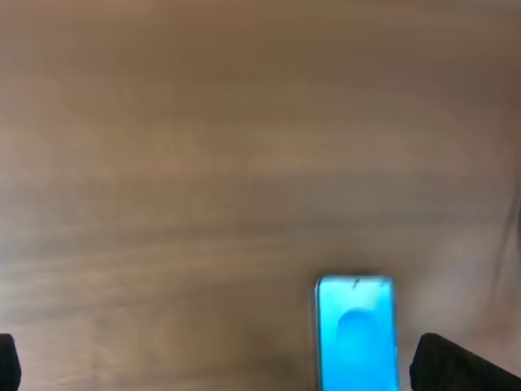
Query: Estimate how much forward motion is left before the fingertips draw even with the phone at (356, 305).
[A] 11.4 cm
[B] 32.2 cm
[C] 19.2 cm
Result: C
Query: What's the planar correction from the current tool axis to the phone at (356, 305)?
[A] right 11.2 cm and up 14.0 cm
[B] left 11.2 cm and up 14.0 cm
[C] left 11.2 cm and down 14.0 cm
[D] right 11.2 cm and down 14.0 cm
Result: D
